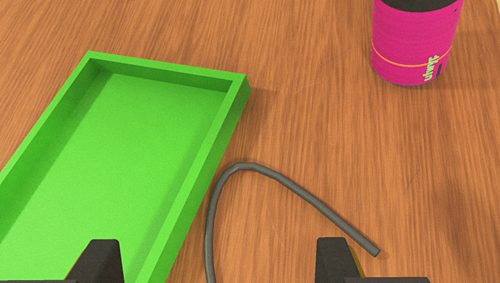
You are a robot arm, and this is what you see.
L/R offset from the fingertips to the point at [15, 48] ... left: 23.6 cm
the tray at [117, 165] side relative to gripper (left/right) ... left
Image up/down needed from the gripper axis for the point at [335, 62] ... up
